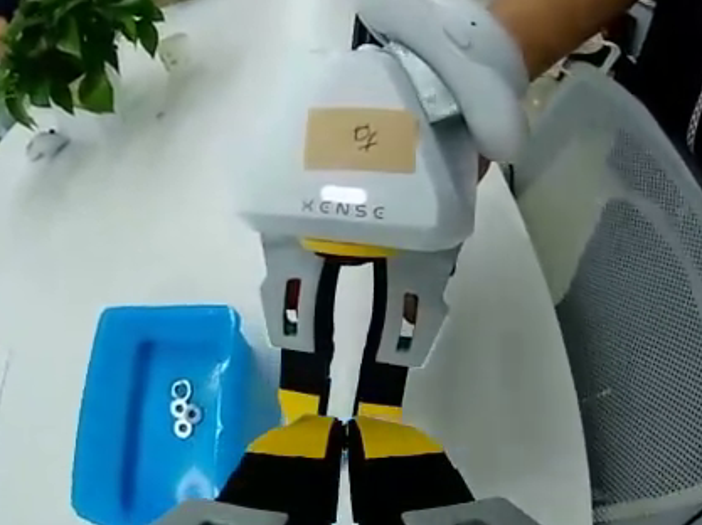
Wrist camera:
sensor-to-blue container near (175, 403) distance (inches): 9.4
true length of the tan sticker near (356, 138) (inches): 1.0
